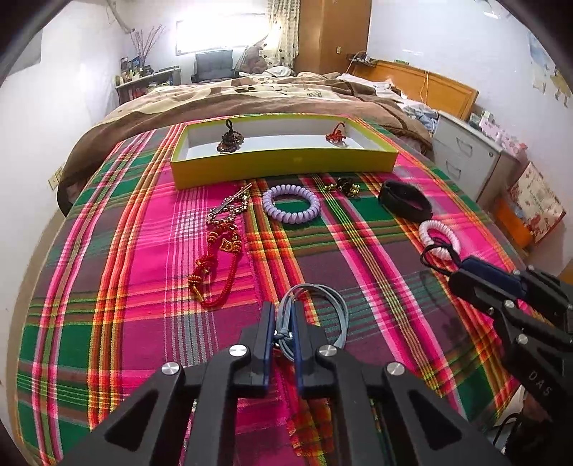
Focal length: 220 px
Query: which is nearer, point x=409, y=414 or point x=109, y=265
Result: That would be point x=409, y=414.
Query: How far is point x=409, y=414 located from point x=230, y=125? Measure in cm. Round it.
Result: roughly 34 centimetres
Query: What's the camera's distance to point x=175, y=386? Measure in cm. Round it.
Result: About 6 centimetres from the camera.
Query: Is point x=108, y=332 nearer to the camera than point x=140, y=105, or the other way round?
Result: Point x=108, y=332 is closest.
